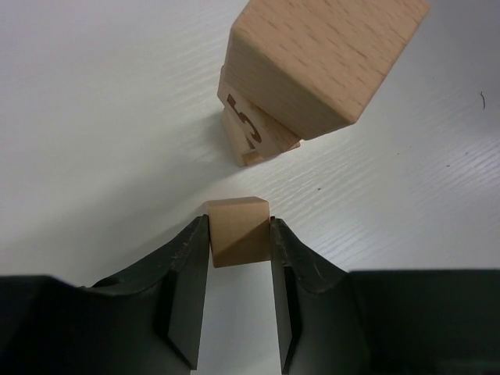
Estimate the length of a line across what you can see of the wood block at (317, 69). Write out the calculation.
True size ≈ 3.7 cm
Edge pixels: (224, 69), (390, 69)
Size in the image = 390 - 224 = 166 px
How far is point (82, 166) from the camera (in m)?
0.16
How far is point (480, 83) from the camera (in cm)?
19.8
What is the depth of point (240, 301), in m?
0.18
